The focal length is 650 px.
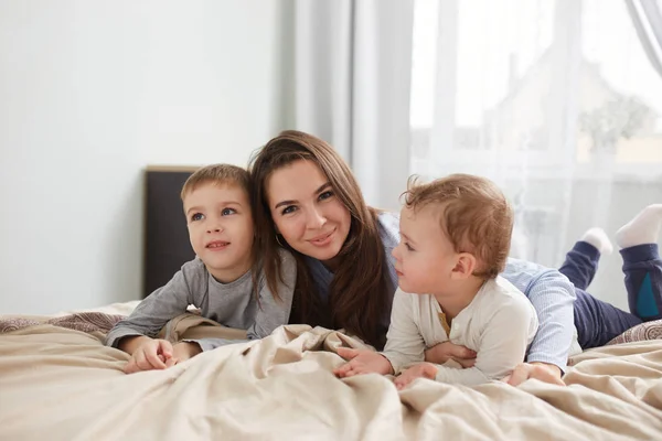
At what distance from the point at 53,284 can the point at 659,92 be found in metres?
2.25

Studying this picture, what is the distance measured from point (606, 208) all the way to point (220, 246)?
1736 millimetres

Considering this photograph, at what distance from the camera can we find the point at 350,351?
1228mm

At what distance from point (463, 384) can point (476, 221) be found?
28 cm

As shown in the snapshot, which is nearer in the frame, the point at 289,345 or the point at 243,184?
the point at 289,345

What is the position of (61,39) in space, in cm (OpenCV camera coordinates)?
(-86, -58, 207)

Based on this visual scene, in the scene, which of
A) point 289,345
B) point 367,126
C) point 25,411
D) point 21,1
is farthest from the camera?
point 367,126

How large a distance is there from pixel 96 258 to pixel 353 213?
1215mm

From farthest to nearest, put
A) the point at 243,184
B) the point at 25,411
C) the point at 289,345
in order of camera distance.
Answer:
the point at 243,184
the point at 289,345
the point at 25,411

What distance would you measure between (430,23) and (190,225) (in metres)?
1.87

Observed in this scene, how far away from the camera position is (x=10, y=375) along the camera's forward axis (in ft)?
3.53

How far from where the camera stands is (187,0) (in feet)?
8.63

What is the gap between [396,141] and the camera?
3.03 metres

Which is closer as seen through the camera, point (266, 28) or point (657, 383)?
point (657, 383)

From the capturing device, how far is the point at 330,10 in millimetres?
3133

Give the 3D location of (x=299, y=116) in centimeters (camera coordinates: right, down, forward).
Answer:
(-15, -51, 320)

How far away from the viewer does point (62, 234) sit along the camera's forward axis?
2135mm

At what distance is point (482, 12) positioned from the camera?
2760mm

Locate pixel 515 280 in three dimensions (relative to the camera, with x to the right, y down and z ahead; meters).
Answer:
(0.41, 0.13, 1.45)

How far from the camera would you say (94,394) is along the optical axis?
39.0 inches

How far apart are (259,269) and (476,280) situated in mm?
500

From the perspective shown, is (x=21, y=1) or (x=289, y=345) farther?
(x=21, y=1)

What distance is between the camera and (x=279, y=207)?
1426mm
